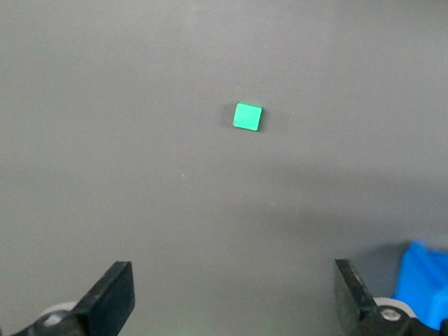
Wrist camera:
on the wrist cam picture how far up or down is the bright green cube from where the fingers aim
Up: 9.1 centimetres.
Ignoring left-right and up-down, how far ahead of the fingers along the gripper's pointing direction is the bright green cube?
38.2 centimetres.
